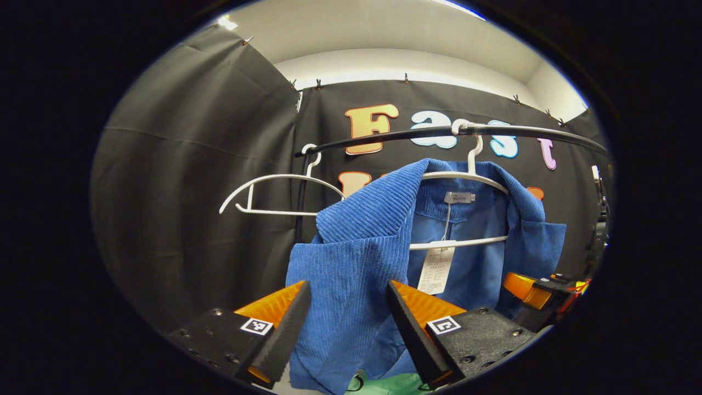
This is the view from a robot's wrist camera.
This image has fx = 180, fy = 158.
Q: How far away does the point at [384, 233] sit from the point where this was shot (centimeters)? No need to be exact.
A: 14 cm
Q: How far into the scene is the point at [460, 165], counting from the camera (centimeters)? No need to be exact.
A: 19 cm
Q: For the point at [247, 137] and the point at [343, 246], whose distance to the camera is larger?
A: the point at [247, 137]
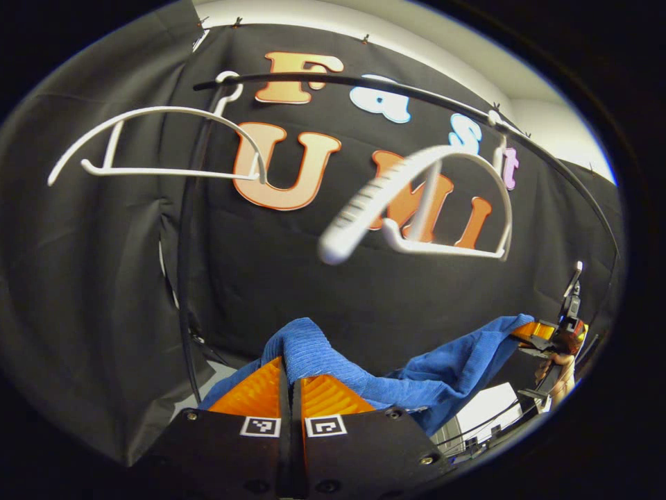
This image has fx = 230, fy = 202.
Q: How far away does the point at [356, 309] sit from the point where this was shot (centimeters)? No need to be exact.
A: 89 cm
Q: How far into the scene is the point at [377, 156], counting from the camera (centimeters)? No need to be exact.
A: 66 cm
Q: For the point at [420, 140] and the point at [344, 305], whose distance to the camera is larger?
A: the point at [344, 305]
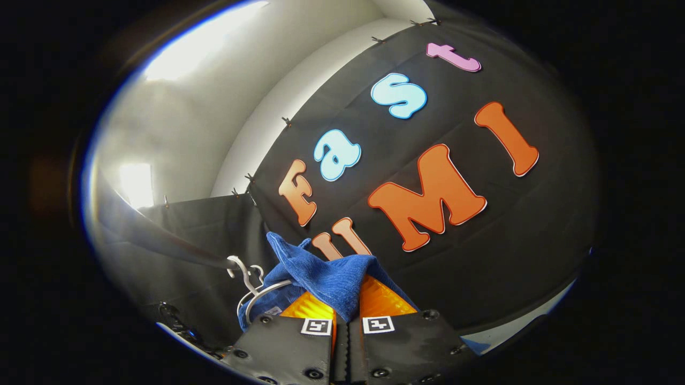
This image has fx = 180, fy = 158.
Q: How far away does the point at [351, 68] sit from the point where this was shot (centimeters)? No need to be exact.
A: 71 cm
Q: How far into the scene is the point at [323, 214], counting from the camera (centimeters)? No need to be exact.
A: 80 cm
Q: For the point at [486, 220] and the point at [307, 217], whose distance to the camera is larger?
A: the point at [307, 217]
